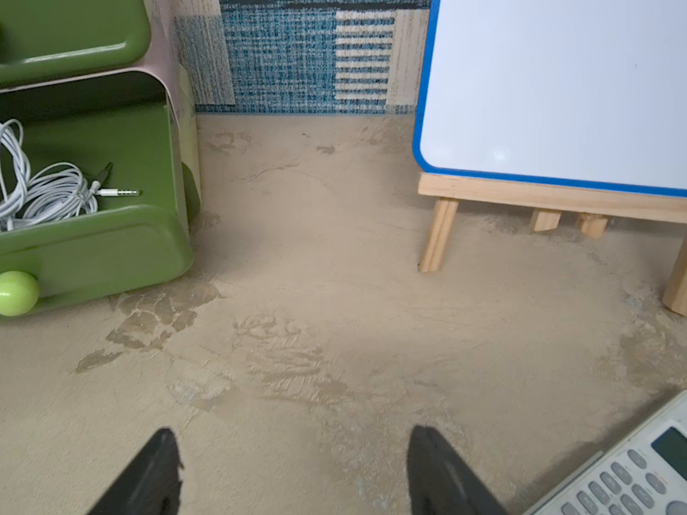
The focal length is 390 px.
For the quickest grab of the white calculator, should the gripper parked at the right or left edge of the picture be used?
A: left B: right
B
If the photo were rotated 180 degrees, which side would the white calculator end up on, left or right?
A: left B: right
A
